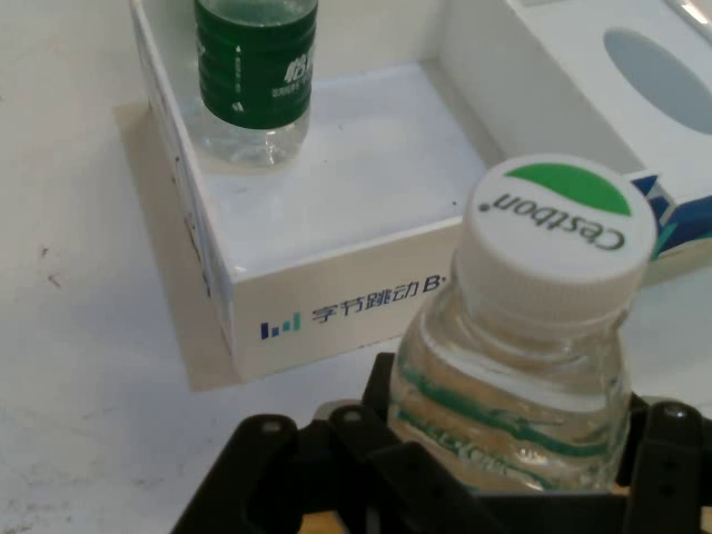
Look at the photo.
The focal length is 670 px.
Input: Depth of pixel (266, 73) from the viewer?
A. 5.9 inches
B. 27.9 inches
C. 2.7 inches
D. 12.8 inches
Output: D.
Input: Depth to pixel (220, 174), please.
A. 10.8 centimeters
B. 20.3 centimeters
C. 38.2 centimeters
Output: C.
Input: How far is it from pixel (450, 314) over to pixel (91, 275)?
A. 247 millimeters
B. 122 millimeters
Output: A.
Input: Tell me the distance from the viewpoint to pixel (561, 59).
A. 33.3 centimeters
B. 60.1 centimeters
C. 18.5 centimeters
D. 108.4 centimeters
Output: A.
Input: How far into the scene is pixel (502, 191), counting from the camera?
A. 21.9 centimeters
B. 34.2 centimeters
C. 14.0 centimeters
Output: C.
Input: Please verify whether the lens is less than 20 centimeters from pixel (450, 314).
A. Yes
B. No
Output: A.
